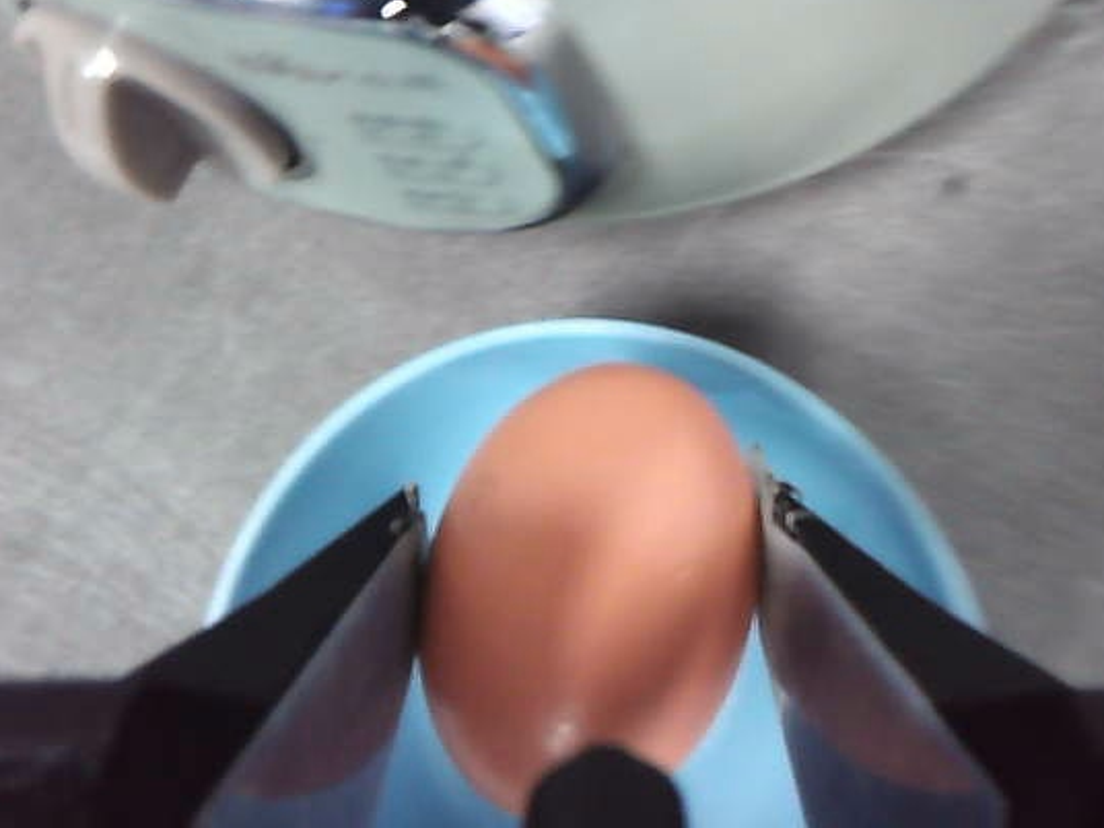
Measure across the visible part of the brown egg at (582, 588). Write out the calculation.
Actual size ≈ 4.0 cm
Edges: (428, 572), (752, 606)
Size in the image = sqrt((752 - 428)^2 + (606 - 572)^2) = 326 px
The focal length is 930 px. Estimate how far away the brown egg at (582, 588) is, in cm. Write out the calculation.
Distance = focal length * actual size / size in the image = 930 * 4.0 / 326 = 11.4 cm
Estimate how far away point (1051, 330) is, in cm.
19.5
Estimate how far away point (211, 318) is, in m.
0.22
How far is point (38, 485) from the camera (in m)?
0.22
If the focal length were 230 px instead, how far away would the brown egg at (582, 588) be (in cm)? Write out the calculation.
Distance = focal length * actual size / size in the image = 230 * 4.0 / 326 = 2.8 cm
